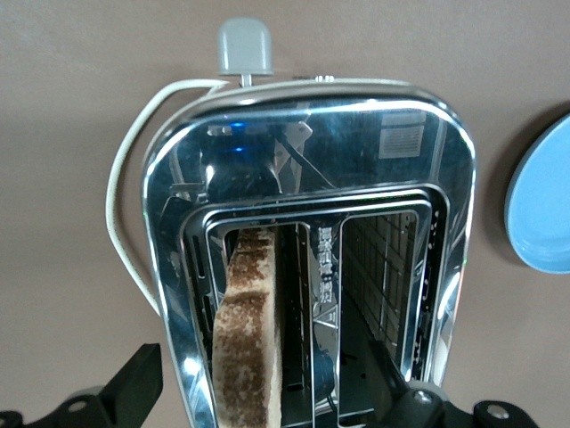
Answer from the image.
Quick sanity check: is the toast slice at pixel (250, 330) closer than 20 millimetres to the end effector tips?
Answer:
nope
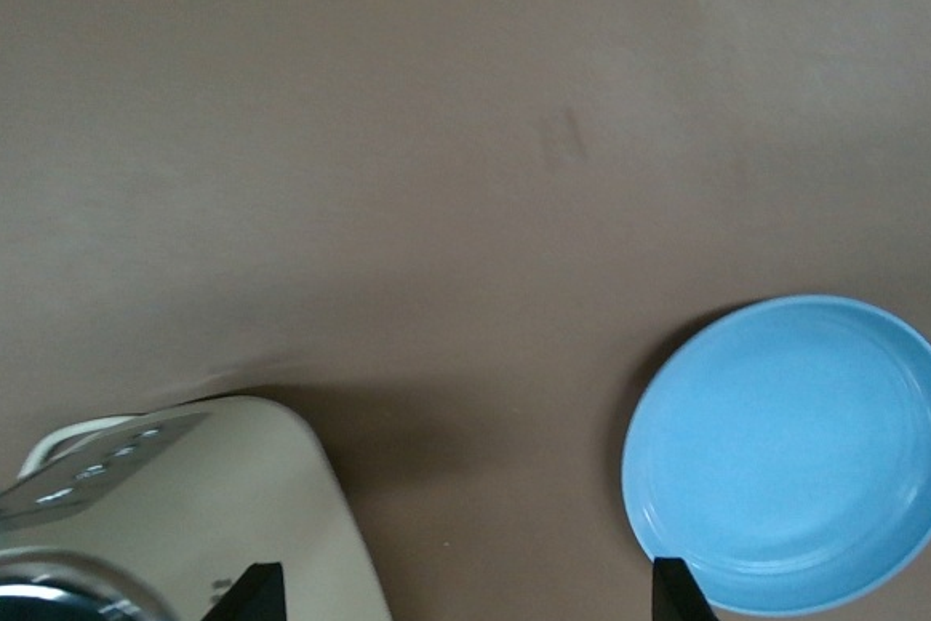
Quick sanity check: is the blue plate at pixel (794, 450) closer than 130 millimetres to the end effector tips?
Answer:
nope
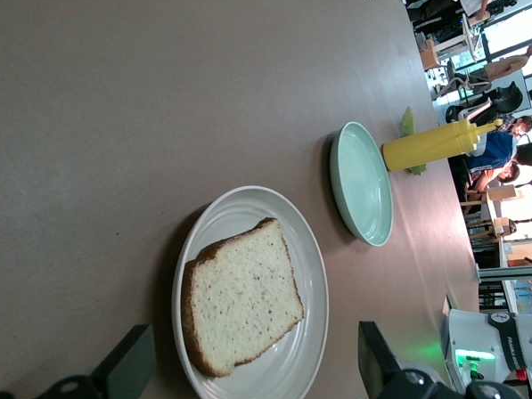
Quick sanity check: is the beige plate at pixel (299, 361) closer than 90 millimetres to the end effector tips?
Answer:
nope
